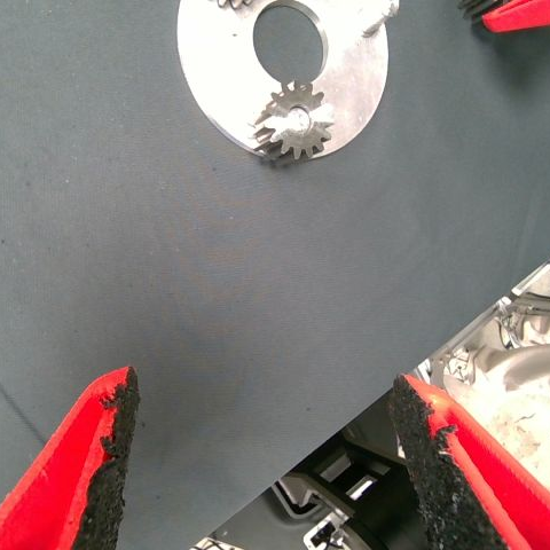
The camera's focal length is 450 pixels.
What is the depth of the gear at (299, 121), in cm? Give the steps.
Actual span ≈ 4.2 cm
Edge pixels: (258, 119), (332, 123)
Span in pixels = √((332 − 258)² + (123 − 119)²) = 74 px
Distance from the camera = focal length × actual span / span in pixels = 450 × 4.2 / 74 = 25.5 cm
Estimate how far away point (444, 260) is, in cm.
32.2
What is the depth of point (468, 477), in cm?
6.9
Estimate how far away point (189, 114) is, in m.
0.254
